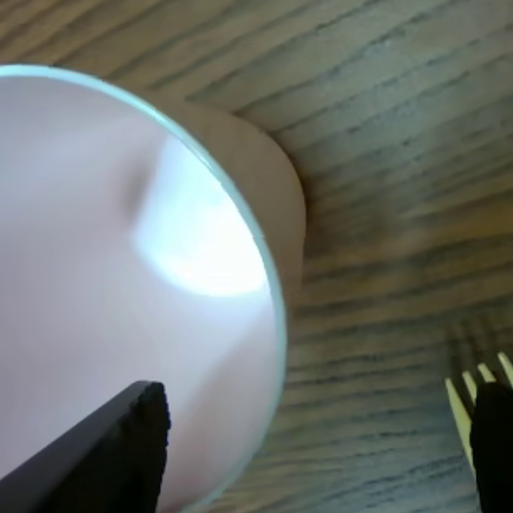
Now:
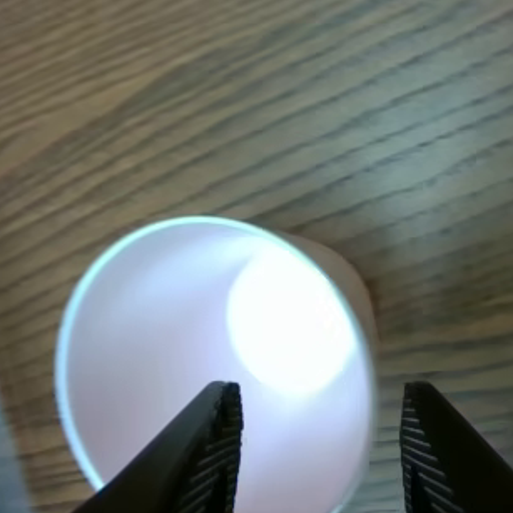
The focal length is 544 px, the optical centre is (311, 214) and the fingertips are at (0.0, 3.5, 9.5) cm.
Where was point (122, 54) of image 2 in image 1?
out of view
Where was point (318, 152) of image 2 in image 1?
[196, 46]
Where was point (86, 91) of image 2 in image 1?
out of view
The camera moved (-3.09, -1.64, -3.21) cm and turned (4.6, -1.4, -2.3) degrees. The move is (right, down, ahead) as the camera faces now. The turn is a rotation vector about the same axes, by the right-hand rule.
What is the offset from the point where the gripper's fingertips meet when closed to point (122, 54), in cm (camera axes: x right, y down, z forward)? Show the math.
Same point in image 1: out of view, so can't triangulate
Estimated depth ≈ 21.8 cm
Right of the camera = (x - centre x) * depth / focal length = (122 - 311) * 21.8 / 544 = -7.6 cm
Down from the camera = (y - centre y) * depth / focal length = (54 - 214) * 21.8 / 544 = -6.4 cm
From the fingertips = (right, down, depth) - fingertips = (-7.6, -6.4, 21.8) - (0.0, 3.5, 9.5) = (-7.6, -9.9, 12.3) cm
Would the fingertips close on that exact spot? no
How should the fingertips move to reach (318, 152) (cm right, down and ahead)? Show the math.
Same point in image 1: (196, 46)
Lens distortion: small
Corrected for the turn = (196, 46) rotated by (-4.6, 1.4, 2.3) degrees = (218, 89)
Disparity in x = 218 - 318 = -100 px
Pixels from centre = 218 - 311 = -93 px
Depth = (focal length * move right - pixels from centre * move ahead) / disparity = (544 * (-3.09) - (-93) * (-3.21)) / (-100) = (-1680.96 - 298.53) / (-100) = -1979.49 / (-100) = 19.8 cm
Right of the camera = (x - centre x) * depth / focal length = (318 - 311) * 19.8 / 544 = 0.3 cm
Down from the camera = (y - centre y) * depth / focal length = (152 - 214) * 19.8 / 544 = -2.3 cm
From the fingertips = (right, down, depth) - fingertips = (0.3, -2.3, 19.8) - (0.0, 3.5, 9.5) = (0.3, -5.8, 10.3) cm
Would the fingertips close on that exact spot? no
